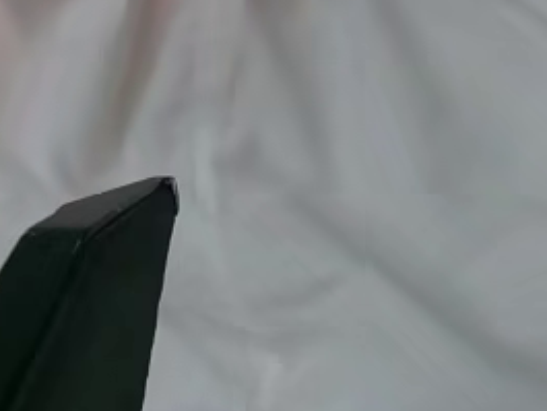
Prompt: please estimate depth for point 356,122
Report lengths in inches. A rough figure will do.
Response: 12

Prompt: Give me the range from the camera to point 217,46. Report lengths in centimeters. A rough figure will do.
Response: 35

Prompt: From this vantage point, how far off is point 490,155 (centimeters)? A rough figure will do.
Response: 29

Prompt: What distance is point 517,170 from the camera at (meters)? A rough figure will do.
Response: 0.28

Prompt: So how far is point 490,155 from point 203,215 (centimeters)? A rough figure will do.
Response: 11

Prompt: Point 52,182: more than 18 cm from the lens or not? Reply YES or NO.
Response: YES.

